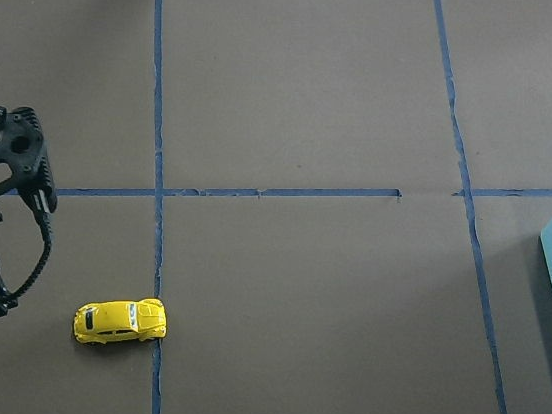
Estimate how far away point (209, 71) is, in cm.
96.9
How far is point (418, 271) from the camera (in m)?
0.86
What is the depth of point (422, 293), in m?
0.85
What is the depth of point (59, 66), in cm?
96.9
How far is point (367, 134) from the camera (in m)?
0.93
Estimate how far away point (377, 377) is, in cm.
81.7
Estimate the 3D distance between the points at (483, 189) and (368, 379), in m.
0.30
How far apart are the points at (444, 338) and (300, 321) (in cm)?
17.1
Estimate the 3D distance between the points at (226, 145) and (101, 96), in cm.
18.3
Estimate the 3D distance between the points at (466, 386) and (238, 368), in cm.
26.6
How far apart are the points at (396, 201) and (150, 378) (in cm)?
38.8
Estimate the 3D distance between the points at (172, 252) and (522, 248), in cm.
43.6
